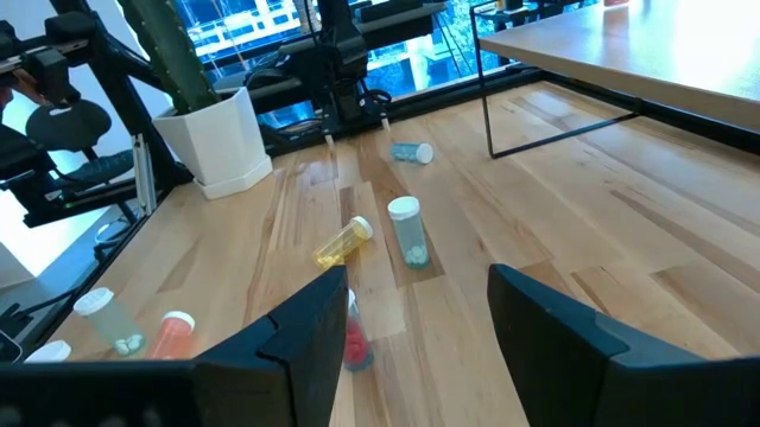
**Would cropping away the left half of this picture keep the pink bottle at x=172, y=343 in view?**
no

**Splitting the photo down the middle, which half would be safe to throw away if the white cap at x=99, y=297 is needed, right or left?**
right

